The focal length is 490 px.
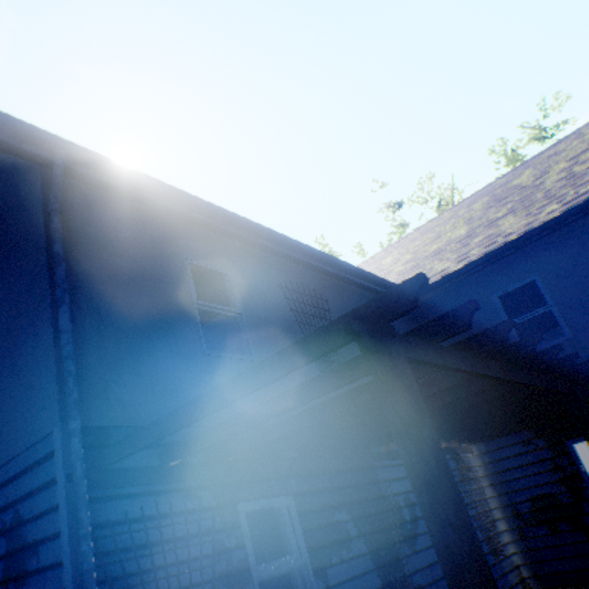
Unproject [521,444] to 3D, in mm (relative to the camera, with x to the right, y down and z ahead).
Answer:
(4871, 3315, 11184)

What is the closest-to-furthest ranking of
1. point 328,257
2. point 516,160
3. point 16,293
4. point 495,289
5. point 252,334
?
point 16,293, point 252,334, point 328,257, point 495,289, point 516,160

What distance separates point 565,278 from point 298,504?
27.0ft

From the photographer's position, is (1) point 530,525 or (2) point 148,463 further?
(1) point 530,525

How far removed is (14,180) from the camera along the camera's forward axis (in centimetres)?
617

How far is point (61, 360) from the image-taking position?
4.64m

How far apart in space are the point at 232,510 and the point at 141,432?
202 centimetres

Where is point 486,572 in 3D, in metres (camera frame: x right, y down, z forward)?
(0.87, 1.28, 2.29)

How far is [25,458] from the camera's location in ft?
15.2

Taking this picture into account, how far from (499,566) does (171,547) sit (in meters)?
8.08

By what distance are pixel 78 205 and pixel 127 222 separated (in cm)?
72

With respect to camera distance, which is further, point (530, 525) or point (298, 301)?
point (530, 525)

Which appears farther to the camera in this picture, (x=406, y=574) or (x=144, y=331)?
(x=406, y=574)

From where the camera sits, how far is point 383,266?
17739 mm

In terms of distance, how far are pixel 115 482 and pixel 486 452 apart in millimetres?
9528

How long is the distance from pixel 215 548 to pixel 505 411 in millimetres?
5490

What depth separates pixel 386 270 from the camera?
16900mm

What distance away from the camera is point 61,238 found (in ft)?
17.2

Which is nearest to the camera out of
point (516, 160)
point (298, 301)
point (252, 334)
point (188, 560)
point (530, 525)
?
point (188, 560)

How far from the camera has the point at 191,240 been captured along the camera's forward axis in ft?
24.2

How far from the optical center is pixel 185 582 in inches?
177

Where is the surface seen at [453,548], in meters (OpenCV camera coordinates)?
(0.73, 1.19, 2.31)

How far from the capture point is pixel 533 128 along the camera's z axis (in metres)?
27.2
